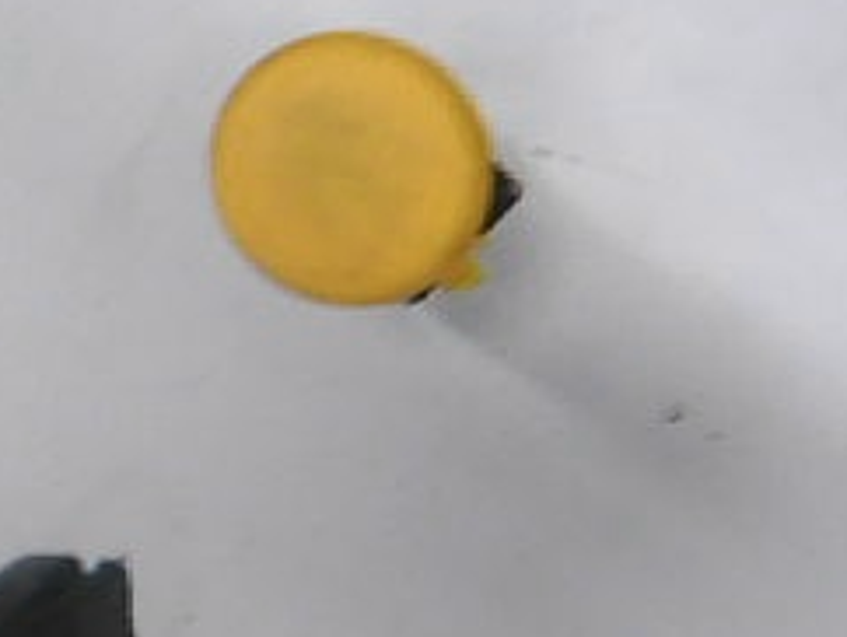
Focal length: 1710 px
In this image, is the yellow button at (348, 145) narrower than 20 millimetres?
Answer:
nope
